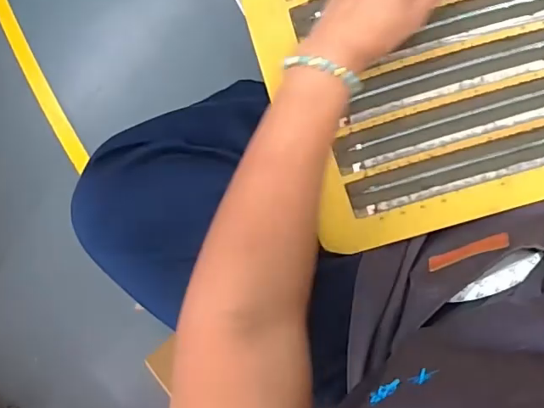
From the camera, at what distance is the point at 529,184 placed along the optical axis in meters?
0.41

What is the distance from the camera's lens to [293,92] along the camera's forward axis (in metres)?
0.37

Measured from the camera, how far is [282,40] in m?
0.44

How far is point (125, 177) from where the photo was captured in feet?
1.43

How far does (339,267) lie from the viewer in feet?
1.53

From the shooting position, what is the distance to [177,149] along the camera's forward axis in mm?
446

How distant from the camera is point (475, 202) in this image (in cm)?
42.7

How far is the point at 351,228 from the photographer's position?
0.46 meters

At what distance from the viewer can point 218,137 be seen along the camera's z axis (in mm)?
462
